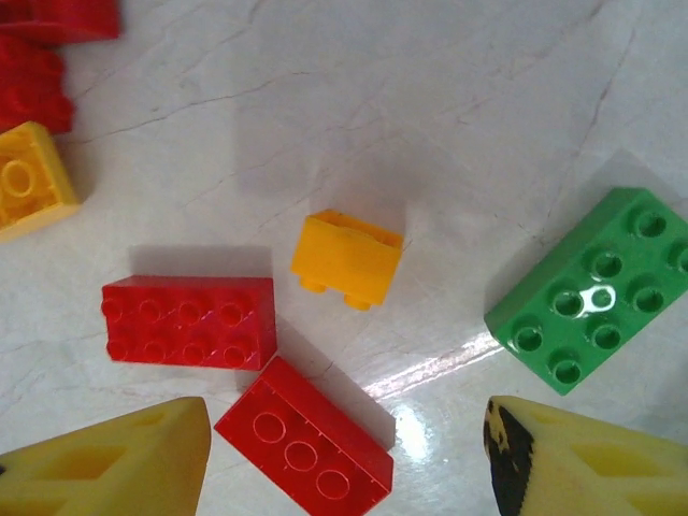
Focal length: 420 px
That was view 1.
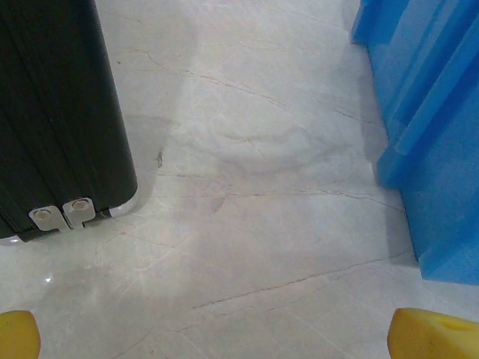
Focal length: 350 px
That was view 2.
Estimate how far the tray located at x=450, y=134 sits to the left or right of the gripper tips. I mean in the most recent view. 91 millimeters right
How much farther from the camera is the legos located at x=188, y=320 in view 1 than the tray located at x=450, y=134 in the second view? 25 millimeters
